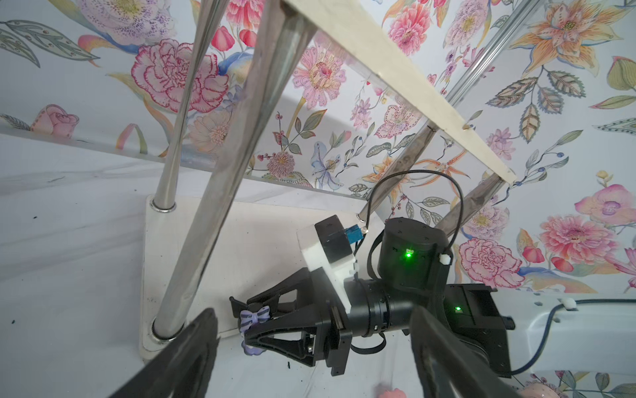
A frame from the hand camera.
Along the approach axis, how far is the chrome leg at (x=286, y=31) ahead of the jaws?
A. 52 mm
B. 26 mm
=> A
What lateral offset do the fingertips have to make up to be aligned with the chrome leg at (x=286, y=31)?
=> Left 11 mm
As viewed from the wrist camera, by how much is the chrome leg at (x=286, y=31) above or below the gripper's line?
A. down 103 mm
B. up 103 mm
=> B
